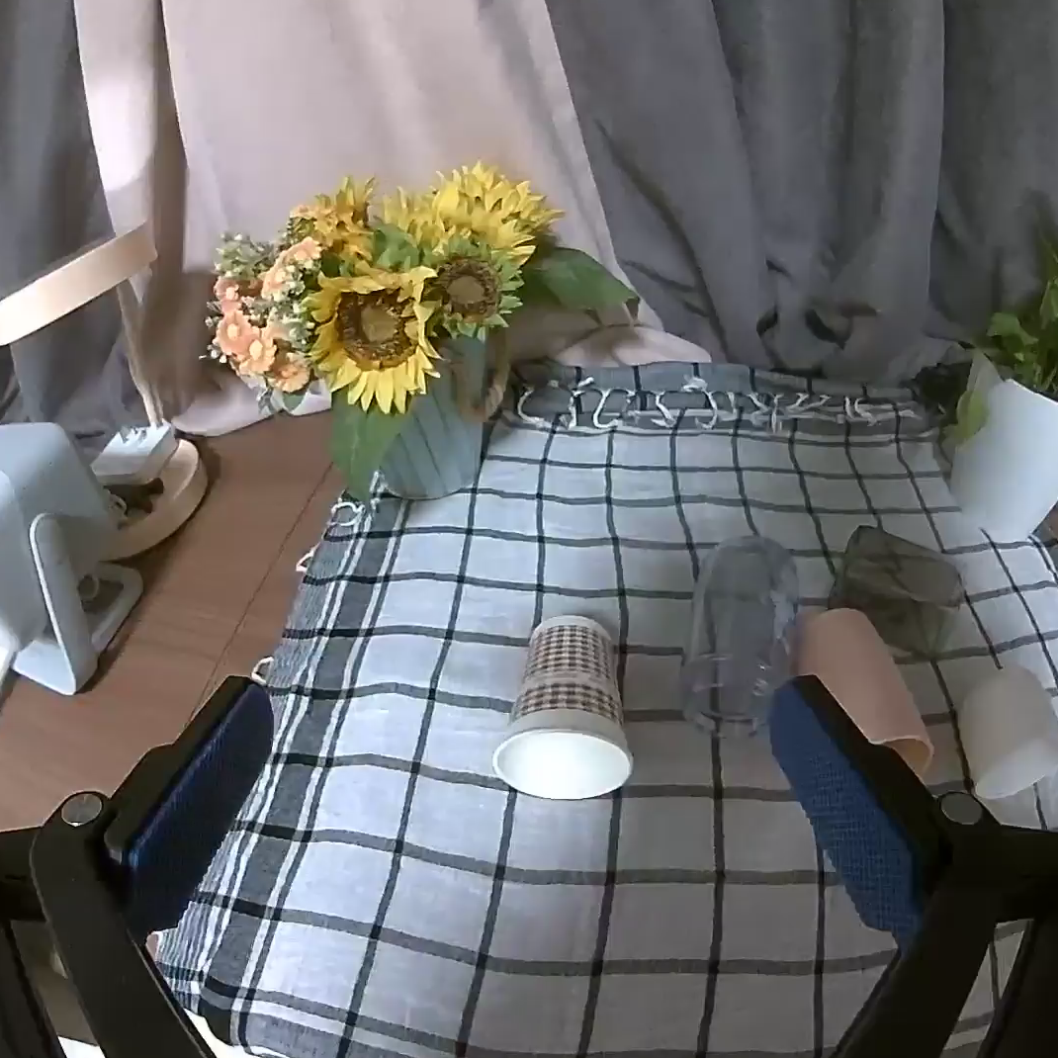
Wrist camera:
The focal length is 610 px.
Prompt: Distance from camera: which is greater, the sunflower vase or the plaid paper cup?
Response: The sunflower vase

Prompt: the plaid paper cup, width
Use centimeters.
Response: Approximately 6.0 cm

